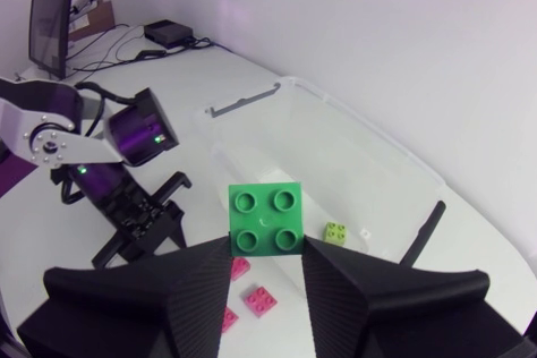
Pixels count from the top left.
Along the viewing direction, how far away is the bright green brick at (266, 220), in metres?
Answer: ~0.100 metres
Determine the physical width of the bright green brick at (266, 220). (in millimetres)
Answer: ~29 millimetres
